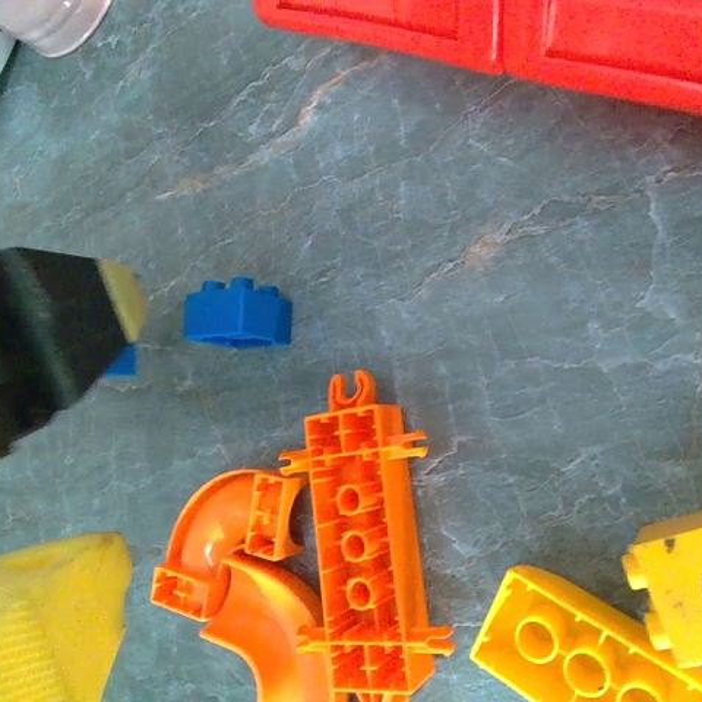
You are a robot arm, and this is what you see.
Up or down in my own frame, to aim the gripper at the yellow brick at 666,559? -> down
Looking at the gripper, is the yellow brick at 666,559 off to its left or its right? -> right
